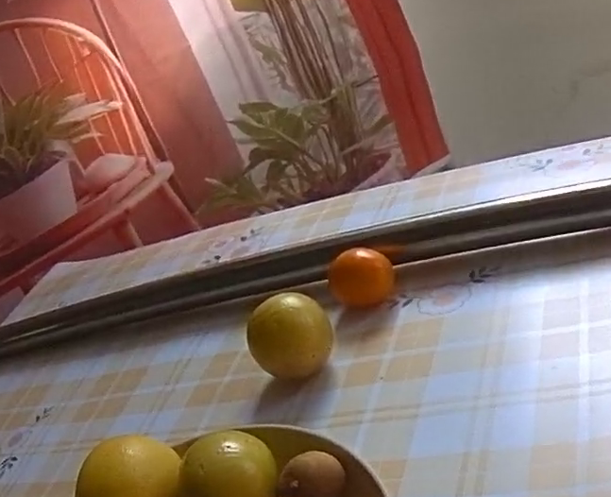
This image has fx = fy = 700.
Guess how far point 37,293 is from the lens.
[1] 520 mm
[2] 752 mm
2
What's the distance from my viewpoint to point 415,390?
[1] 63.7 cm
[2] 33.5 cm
2
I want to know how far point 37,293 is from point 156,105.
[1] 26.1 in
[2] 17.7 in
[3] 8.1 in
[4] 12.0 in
2
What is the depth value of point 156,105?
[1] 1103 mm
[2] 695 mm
1
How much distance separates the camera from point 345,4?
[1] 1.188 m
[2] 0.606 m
1
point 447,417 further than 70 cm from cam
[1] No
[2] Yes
1
